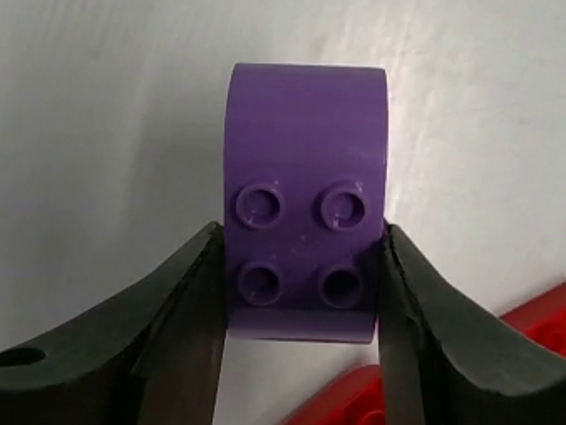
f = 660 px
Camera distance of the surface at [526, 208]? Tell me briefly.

The surface at [526, 208] sits about 9.8 inches away.

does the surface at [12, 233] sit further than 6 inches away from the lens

yes

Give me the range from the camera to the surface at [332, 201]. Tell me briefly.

Depth: 5.0 inches.

